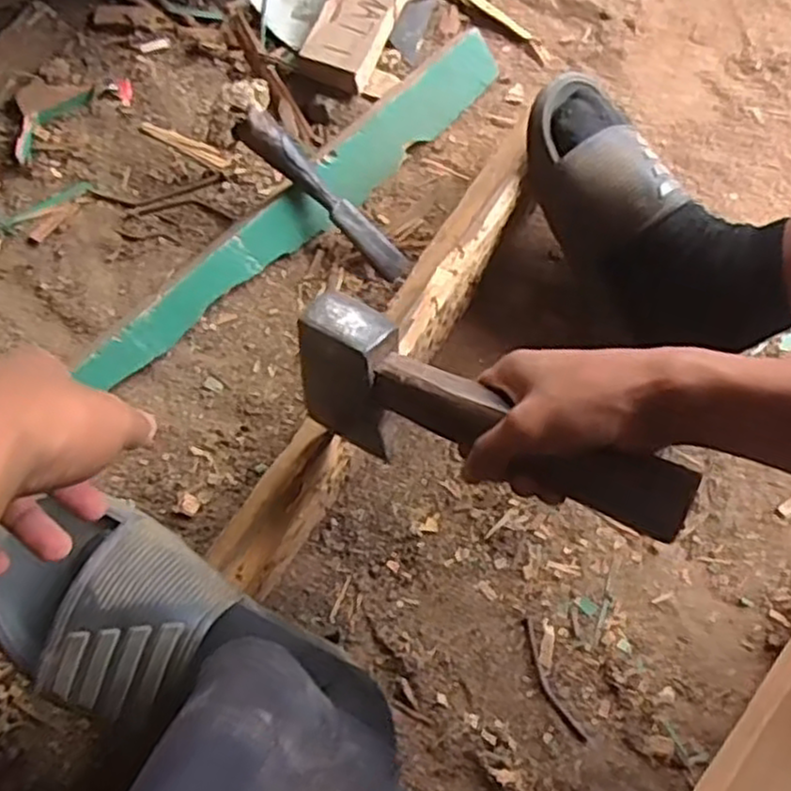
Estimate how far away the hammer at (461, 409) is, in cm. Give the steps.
Edges: (299, 338), (681, 531)
Physical size parallel to the image plane ≈ 24.1 cm
Apparent size = √((681 - 299)² + (531 - 338)²) = 428 px
Focal length ≈ 740 px
Depth = focal length × physical size / apparent size = 740 × 24.1 / 428 = 41.7 cm
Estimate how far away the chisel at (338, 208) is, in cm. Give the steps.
Edges: (242, 117), (407, 274)
Physical size parallel to the image plane ≈ 19.2 cm
Apparent size = √((407 - 242)² + (274 - 117)²) = 228 px
Depth = focal length × physical size / apparent size = 740 × 19.2 / 228 = 62.3 cm
